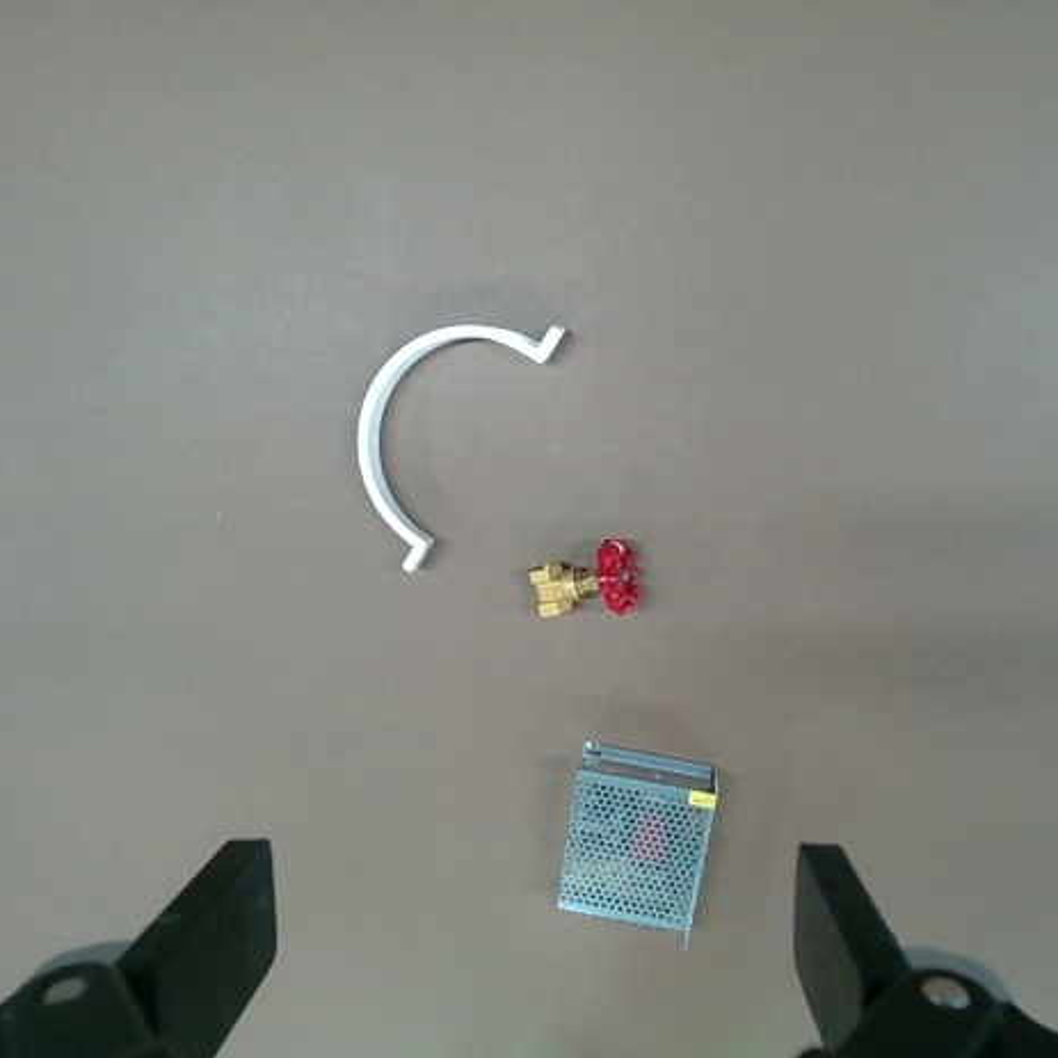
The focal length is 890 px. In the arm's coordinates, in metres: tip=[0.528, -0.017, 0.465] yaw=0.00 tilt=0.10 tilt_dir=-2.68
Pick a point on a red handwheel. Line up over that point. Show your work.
Red handwheel: at (620, 588)
Going straight down, the gripper lands at: (634, 560)
Offset right in the image ~ -0.009 m
Offset up in the image ~ -0.016 m
Image right, in the arm's axes = (cos(yaw), sin(yaw)) = (cos(0.00), sin(0.00)) = (1.000, 0.000)
Image up, in the arm's axes = (-sin(yaw), cos(yaw)) = (0.000, 1.000)
Move = offset right * image right + offset up * image up = -0.009 * (1.000, 0.000) + (-0.016) * (0.000, 1.000) = (-0.009, -0.016) m
Target = tip + move = (0.528, -0.017) + (-0.009, -0.016) = (0.519, -0.033) m
Distance to move = sqrt((-0.009)**2 + (-0.016)**2) = 0.018 m
Lined up already (within 0.02 m)? 0.018 < 0.02, so yes
